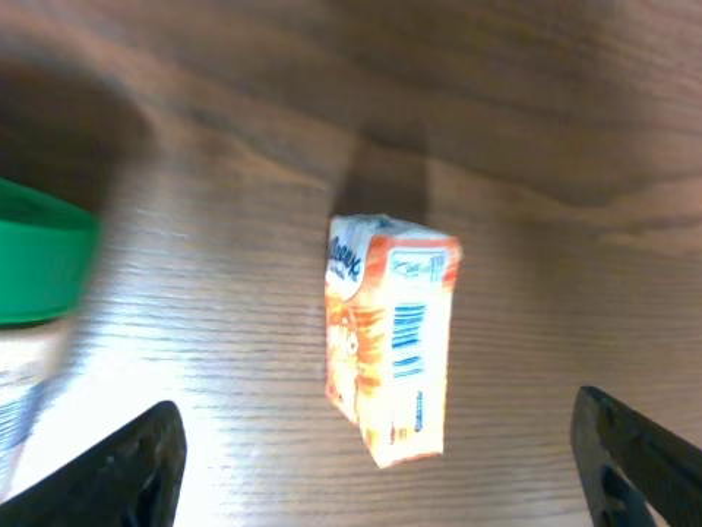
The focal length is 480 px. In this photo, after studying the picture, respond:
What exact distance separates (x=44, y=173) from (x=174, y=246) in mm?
44

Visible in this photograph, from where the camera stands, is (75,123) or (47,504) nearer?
(47,504)

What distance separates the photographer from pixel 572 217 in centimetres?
21.9

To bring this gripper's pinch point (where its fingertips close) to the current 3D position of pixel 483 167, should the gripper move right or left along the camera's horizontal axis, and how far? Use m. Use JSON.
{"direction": "right", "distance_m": 0.053}

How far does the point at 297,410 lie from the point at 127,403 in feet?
0.20

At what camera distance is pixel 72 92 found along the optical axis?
0.15m

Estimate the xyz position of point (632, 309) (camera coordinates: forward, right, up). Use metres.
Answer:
(0.244, 0.149, -0.024)

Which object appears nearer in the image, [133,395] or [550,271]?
[133,395]

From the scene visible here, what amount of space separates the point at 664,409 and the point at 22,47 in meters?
0.34

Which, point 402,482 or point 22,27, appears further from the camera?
point 402,482

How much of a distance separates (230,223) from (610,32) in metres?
0.19

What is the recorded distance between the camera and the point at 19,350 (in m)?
0.11

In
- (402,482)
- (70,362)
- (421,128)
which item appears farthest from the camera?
(402,482)

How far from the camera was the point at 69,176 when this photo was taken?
0.499 ft

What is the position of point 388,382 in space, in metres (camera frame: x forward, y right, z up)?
(0.139, 0.011, -0.035)

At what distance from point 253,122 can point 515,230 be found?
121 millimetres

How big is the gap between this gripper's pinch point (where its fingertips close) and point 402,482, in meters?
0.14

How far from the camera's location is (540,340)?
227 mm

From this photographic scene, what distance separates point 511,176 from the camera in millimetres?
204

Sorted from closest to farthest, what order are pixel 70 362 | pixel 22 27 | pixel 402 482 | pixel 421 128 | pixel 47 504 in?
1. pixel 47 504
2. pixel 22 27
3. pixel 70 362
4. pixel 421 128
5. pixel 402 482

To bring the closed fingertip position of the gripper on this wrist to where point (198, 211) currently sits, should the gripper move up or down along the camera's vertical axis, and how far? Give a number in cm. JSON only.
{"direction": "up", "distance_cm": 5.2}

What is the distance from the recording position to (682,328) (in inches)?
10.23

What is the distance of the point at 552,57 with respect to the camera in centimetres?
20.0

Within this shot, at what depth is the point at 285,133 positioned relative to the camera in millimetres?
171

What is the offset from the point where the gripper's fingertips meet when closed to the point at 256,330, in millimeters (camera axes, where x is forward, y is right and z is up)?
(86, -39, 9)

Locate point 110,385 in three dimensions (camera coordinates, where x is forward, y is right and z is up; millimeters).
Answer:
(168, -84, -43)

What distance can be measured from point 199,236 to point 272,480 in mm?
104
